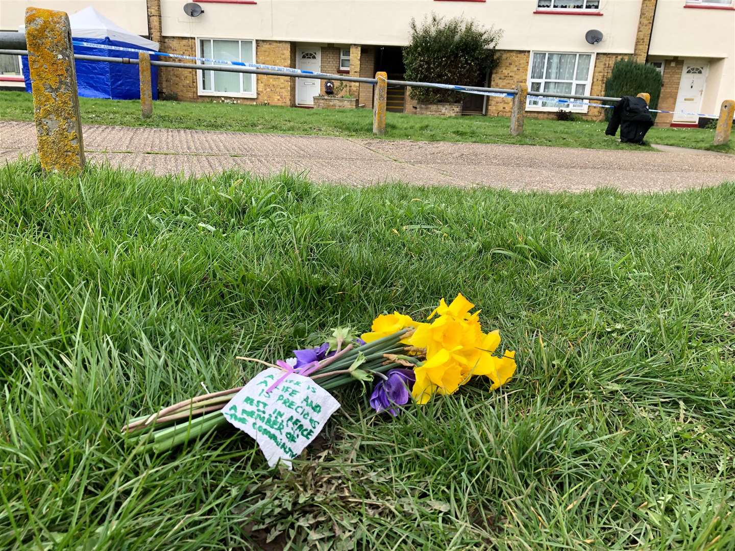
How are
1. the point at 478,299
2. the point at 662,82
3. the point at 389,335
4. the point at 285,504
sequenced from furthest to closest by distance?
the point at 662,82, the point at 478,299, the point at 389,335, the point at 285,504

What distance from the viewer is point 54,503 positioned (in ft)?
3.21

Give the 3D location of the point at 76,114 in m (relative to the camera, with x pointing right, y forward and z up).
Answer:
(-1.56, 2.82, 0.87)

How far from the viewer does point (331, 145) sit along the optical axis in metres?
7.17

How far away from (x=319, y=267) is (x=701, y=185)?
499cm

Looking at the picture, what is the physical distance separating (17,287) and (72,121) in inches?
59.5

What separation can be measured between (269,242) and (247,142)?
506 cm

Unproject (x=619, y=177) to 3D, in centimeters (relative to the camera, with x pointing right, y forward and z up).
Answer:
(283, 590, 110)

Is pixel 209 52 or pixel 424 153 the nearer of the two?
pixel 424 153

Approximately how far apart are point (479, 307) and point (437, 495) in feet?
3.01

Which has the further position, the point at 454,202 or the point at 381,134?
the point at 381,134

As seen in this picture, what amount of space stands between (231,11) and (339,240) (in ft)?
64.8

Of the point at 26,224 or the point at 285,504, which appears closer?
the point at 285,504

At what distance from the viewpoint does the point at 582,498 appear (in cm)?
116

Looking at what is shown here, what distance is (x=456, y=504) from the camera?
1.15 m

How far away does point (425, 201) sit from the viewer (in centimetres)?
312

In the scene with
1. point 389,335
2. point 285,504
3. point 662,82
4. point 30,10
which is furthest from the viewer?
point 662,82

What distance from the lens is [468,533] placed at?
1.08 m

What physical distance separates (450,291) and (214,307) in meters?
0.89

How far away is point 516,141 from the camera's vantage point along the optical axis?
968 cm

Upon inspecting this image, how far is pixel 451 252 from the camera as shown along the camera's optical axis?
241 cm

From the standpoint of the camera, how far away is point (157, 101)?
16.6 m

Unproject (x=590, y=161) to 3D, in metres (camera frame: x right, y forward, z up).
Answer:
(3.14, 7.40, 1.60)
